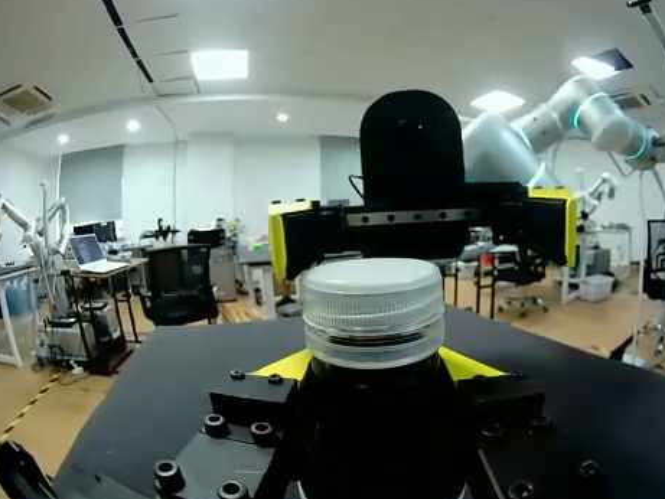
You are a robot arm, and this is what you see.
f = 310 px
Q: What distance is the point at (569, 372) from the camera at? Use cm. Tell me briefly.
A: The camera is separated from the point at (569, 372) by 29.8 cm.
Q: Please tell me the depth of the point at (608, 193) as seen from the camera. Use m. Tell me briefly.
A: The point at (608, 193) is at a depth of 2.716 m.
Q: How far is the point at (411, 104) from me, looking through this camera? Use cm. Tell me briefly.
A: Relative to the camera, the point at (411, 104) sits at a depth of 19.7 cm.
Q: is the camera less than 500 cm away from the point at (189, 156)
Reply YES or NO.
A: YES
